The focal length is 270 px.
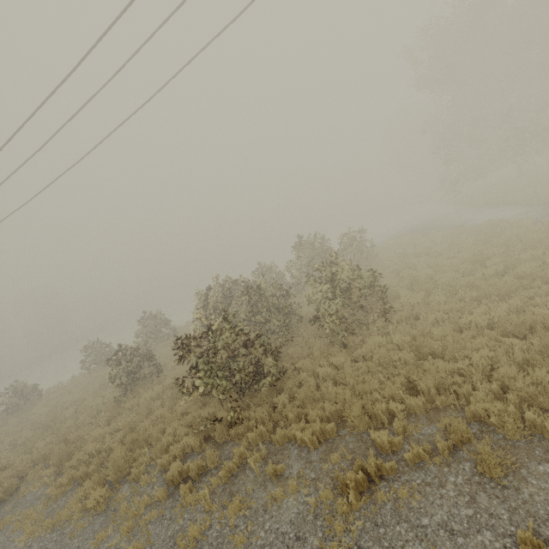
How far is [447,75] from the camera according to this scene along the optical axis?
22.8 m

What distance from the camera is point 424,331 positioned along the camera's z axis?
8281 mm

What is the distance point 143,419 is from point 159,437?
1695mm

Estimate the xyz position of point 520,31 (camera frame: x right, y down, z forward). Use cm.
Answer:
(1841, -1822, 2056)

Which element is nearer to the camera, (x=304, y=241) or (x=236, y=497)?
(x=236, y=497)

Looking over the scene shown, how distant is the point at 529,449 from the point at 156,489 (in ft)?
25.3

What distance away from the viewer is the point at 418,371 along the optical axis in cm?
658

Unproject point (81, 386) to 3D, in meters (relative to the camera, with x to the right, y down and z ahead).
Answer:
(-13.07, 7.56, 18.55)

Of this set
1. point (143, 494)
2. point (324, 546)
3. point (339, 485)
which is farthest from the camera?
point (143, 494)

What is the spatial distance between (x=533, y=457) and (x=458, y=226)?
17599mm

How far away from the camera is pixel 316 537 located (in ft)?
14.0

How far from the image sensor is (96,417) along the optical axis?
12.9 metres

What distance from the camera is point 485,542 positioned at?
3453 millimetres

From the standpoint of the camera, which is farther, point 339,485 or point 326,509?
point 339,485

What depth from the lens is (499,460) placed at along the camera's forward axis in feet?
13.1

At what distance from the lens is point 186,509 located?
5.77m

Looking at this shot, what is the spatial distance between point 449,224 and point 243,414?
21.6 metres

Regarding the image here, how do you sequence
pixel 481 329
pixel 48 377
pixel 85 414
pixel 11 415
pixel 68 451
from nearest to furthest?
pixel 481 329
pixel 68 451
pixel 85 414
pixel 11 415
pixel 48 377

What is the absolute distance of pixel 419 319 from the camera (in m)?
9.64

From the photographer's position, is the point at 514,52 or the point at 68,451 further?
the point at 514,52

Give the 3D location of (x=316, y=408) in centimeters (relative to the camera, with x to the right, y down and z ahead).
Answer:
(105, 331, 677)

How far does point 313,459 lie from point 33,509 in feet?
28.6
